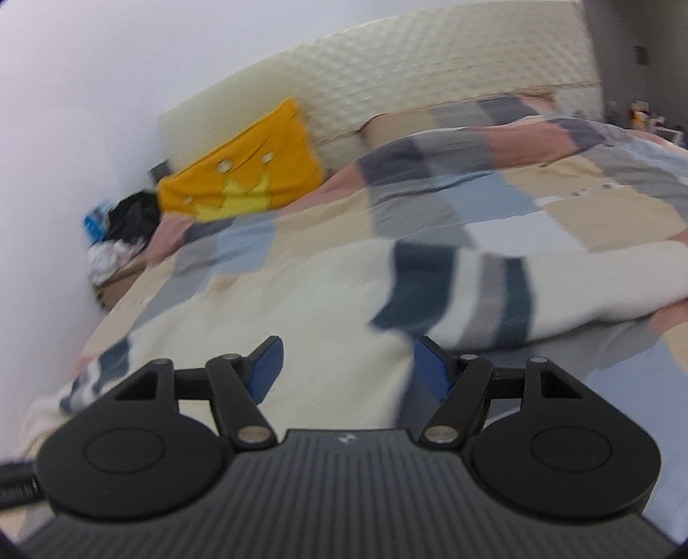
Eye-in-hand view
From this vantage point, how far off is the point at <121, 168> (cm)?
130
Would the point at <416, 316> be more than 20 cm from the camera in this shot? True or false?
true
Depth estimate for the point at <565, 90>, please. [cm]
87
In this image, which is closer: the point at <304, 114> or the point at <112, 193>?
point at <304, 114>
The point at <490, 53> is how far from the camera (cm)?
86
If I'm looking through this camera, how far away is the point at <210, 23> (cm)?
94
